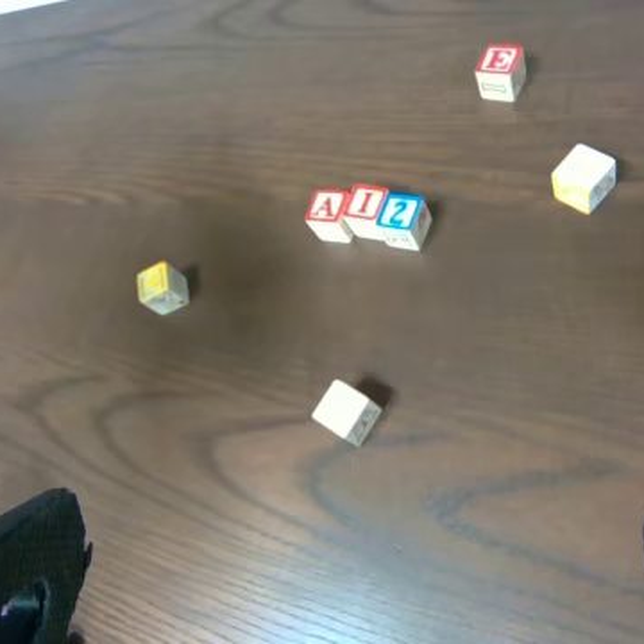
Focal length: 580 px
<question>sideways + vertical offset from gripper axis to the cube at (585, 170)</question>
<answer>Move 15.3 cm right and 0.0 cm up.</answer>
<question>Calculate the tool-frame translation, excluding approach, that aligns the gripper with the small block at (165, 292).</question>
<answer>Move the gripper 16.3 cm left and 11.1 cm down.</answer>
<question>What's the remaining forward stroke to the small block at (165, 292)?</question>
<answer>Approx. 38.0 cm.</answer>
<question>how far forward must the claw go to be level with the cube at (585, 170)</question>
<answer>About 32.6 cm.</answer>
